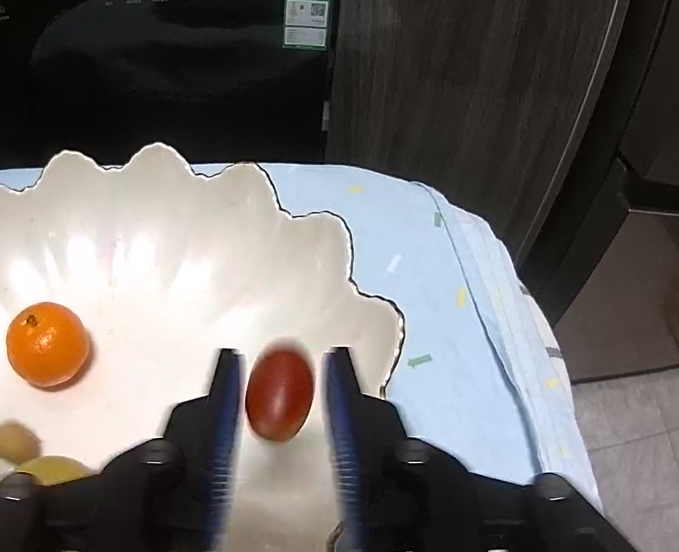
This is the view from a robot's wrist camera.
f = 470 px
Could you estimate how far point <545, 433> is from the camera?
23.3 cm
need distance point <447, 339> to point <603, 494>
68.7 cm
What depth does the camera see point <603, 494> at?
68.3 cm
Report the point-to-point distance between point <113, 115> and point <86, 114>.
3.5 cm
